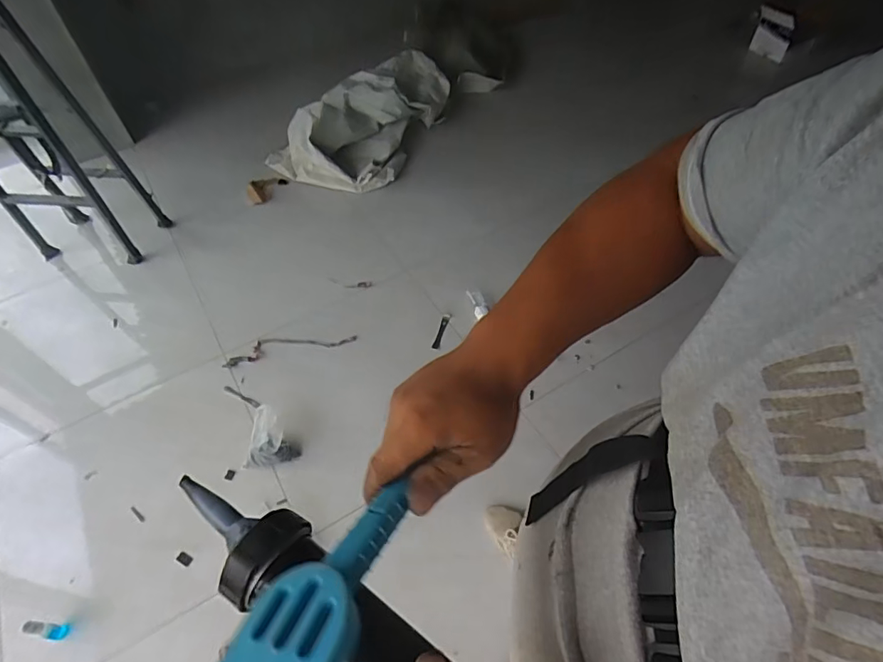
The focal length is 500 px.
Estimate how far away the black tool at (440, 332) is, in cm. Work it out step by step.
Edges: (447, 314), (434, 349)
Real size across the line of sight ≈ 14.4 cm
Size in the image = √((447 - 434)² + (349 - 314)²) = 37 px
Depth = focal length × real size / size in the image = 500 × 14.4 / 37 = 194.6 cm
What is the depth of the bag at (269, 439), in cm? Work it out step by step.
Edges: (266, 404), (266, 467)
Real size across the line of sight ≈ 19.4 cm
Size in the image = 467 - 404 = 63 px
Depth = focal length × real size / size in the image = 500 × 19.4 / 63 = 154.0 cm
